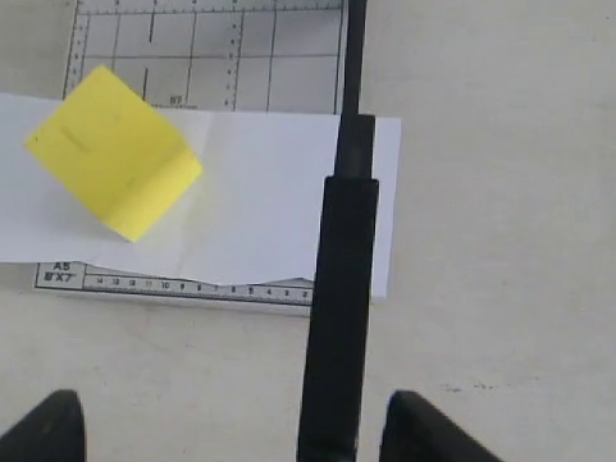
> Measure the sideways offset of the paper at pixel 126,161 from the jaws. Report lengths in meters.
Left: 0.053 m.
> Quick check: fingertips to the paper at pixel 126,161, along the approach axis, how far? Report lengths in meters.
Approx. 0.221 m.
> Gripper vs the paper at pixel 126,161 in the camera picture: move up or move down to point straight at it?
Up.
